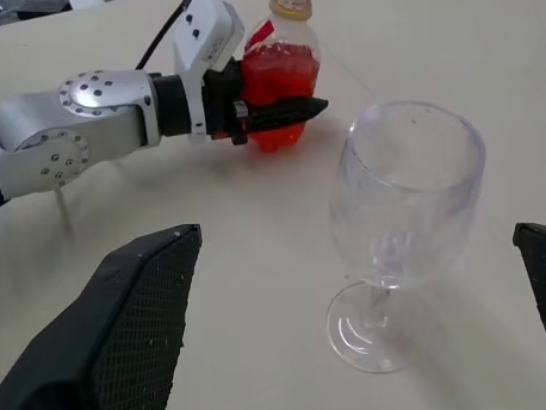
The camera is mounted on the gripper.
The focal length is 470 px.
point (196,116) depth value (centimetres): 35.8
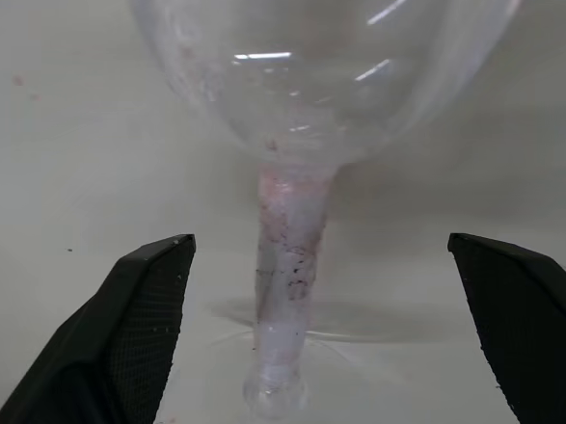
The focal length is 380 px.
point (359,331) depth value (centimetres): 15.7
